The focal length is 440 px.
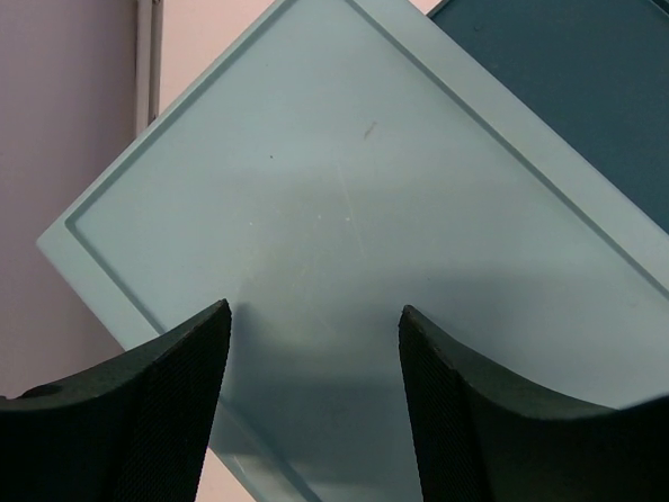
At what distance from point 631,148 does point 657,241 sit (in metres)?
0.10

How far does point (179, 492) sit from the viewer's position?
4.01 inches

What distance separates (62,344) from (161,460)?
0.830ft

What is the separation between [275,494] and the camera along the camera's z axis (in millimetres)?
145

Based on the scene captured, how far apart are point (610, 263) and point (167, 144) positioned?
165 millimetres

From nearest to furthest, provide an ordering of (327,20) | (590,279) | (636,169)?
(590,279) → (327,20) → (636,169)

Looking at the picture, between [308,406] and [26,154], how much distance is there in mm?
249

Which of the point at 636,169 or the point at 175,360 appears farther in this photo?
the point at 636,169

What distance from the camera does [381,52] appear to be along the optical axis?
164 mm

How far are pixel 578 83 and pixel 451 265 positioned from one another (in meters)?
0.15

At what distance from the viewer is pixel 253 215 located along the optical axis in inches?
6.39

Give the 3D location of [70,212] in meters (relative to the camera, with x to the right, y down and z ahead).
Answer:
(-0.102, -0.015, 0.169)

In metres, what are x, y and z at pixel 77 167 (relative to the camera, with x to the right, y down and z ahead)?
(-0.188, -0.061, 0.318)

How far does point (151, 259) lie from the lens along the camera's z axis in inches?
6.51

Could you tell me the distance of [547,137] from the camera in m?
0.15

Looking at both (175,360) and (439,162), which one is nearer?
(175,360)

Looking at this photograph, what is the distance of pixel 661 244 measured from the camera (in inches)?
5.64

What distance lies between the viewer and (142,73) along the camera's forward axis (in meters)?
0.38

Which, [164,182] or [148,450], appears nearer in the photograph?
[148,450]

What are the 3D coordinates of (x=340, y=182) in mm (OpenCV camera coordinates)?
(2, -25, 160)

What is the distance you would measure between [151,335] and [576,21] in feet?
0.84

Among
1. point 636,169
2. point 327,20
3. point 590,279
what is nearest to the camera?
point 590,279

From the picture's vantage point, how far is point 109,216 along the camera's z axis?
16.9cm
